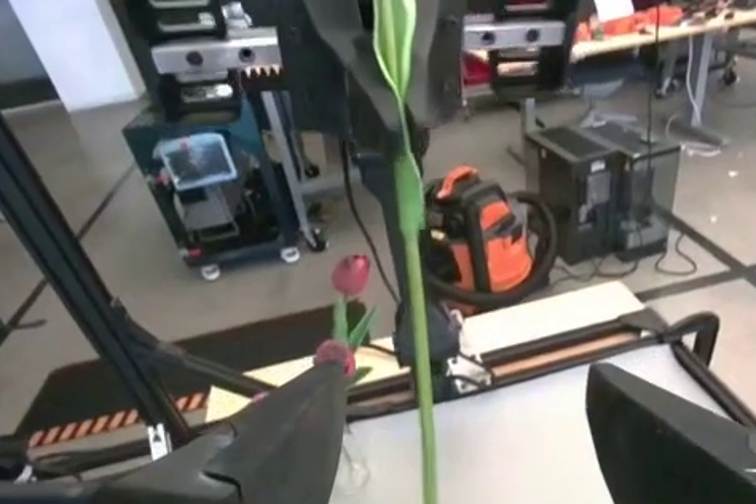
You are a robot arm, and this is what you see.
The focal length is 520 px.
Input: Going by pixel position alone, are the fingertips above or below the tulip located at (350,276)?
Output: Below.
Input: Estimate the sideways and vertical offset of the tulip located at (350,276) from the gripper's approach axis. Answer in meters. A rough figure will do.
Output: 0.09 meters to the left, 0.12 meters down.
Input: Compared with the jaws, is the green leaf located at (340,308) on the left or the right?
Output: Left.
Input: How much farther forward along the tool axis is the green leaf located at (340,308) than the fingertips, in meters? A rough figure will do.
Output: Around 0.41 meters.
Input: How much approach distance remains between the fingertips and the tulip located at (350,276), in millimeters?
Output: Around 407 millimeters.
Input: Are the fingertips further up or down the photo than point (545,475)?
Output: Up.
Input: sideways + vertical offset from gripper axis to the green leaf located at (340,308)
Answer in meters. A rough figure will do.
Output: 0.10 meters to the left, 0.15 meters down.
